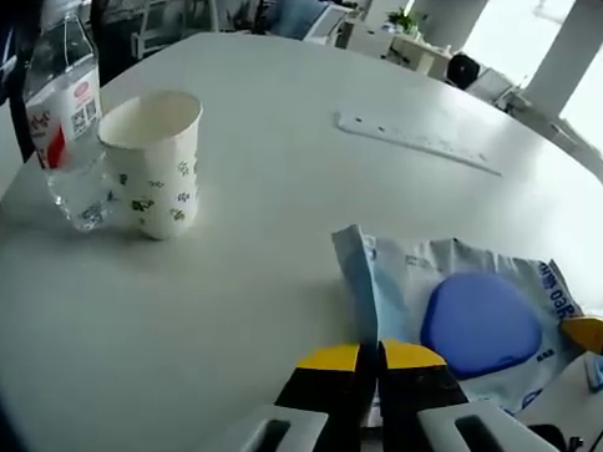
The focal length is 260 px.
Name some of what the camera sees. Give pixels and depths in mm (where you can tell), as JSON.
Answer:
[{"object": "white table", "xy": [264, 287], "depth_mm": 162}, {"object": "long white strip", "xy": [417, 143], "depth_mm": 332}, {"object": "wet wipes pack", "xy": [489, 287], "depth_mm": 139}, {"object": "water bottle", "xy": [62, 111]}]

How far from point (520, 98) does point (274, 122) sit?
2930 mm

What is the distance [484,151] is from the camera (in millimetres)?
388

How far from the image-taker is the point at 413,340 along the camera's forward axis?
12.0cm

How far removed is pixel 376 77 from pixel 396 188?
0.43m

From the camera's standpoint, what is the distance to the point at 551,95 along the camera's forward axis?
60.65 inches

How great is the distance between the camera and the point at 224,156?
0.790ft

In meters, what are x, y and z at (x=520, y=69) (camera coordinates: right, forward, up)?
(2.485, 1.937, 1.993)

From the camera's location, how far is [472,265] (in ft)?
0.50

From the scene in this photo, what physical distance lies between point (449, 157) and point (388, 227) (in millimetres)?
206

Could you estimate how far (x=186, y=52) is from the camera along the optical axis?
0.48 metres

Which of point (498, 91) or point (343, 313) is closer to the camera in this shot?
point (343, 313)

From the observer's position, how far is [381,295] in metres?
0.13

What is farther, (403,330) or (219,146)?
(219,146)

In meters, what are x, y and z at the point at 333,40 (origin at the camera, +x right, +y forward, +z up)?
(0.217, 2.291, 1.963)

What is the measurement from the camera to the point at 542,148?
61.7cm

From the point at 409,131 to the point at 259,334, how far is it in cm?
34.6

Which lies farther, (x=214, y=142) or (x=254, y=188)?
(x=214, y=142)
